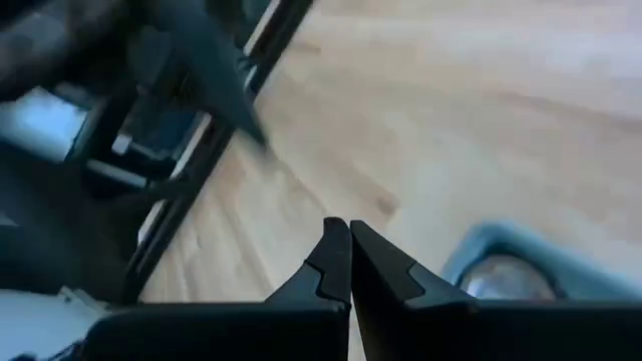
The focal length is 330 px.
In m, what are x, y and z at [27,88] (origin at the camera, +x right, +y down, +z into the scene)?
(-0.096, -0.030, 0.106)

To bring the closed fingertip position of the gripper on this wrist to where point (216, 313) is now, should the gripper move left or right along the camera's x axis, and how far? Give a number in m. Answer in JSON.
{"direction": "left", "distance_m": 0.022}

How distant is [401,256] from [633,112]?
6.10 inches

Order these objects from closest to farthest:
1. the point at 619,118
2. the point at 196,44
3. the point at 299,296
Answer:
the point at 299,296, the point at 196,44, the point at 619,118

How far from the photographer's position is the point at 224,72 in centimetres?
9.0

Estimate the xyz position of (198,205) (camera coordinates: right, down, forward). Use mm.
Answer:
(-200, 38, 535)

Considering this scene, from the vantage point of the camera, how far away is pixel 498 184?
0.185 m

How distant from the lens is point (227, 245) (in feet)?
1.323

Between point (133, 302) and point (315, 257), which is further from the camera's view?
point (133, 302)

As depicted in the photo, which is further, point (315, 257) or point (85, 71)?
point (85, 71)

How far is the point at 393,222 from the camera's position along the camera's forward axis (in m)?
0.229

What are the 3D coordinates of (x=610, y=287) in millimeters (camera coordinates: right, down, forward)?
(119, 43, 132)

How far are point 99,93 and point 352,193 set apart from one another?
19.0cm

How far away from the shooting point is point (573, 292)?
0.454 feet

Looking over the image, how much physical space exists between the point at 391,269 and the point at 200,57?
0.249 ft

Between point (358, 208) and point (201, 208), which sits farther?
point (201, 208)

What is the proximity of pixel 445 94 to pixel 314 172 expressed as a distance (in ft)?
0.461

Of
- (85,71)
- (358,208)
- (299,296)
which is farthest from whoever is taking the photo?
(358,208)

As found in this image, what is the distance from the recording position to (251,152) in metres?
0.458

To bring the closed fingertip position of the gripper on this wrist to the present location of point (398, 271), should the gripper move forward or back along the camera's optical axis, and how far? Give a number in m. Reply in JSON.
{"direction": "back", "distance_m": 0.039}

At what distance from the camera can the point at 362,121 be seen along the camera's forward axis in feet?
0.979

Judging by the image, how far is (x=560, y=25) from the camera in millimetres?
193

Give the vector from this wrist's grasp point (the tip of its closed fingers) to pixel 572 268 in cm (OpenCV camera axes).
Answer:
(10.1, 2.0, 3.3)

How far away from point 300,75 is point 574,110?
32.7 cm

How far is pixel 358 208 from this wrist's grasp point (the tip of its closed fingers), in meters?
0.152

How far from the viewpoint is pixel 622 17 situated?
0.170 meters

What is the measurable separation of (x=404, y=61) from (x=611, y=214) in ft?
0.638
